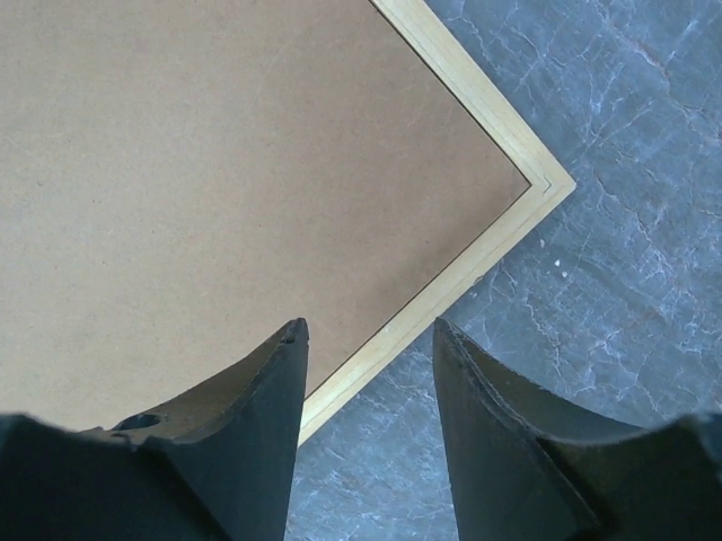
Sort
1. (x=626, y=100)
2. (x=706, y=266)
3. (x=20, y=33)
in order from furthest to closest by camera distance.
1. (x=706, y=266)
2. (x=626, y=100)
3. (x=20, y=33)

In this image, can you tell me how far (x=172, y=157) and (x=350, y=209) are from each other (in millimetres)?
81

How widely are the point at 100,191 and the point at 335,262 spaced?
4.24 inches

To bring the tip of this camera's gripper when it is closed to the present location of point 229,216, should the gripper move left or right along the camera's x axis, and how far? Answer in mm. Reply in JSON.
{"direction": "left", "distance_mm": 62}

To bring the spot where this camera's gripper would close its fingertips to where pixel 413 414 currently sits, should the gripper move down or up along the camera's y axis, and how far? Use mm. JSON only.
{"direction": "down", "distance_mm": 58}

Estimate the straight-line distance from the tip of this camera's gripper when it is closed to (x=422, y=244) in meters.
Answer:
0.087

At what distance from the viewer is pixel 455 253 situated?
22.8 cm

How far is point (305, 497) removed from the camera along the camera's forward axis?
26.3 centimetres

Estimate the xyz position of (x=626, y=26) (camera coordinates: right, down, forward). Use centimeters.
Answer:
(12.2, -11.2, 21.8)

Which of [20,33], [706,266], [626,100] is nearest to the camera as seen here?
[20,33]

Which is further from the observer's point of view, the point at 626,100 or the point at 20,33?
the point at 626,100

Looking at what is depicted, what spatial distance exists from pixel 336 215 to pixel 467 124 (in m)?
0.071

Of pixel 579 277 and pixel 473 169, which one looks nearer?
pixel 473 169

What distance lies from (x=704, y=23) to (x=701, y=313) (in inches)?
5.64

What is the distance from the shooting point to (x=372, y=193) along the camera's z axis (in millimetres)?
220

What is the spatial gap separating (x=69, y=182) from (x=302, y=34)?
0.120 metres

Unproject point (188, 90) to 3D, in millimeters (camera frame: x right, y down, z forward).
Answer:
(-73, -77, 209)

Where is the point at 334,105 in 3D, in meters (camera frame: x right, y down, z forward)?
(-0.011, -0.072, 0.212)

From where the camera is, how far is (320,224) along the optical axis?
22.3 cm

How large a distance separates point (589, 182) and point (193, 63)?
0.621ft

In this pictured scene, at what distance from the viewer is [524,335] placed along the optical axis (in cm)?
24.9

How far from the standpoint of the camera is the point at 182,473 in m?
0.053

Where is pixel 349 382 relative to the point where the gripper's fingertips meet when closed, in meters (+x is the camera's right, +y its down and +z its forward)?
(-0.008, 0.038, 0.091)

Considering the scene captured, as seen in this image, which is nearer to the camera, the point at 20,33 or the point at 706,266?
the point at 20,33

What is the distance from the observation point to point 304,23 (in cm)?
20.5

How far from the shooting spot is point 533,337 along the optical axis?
0.250 m

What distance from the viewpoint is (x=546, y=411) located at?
77mm
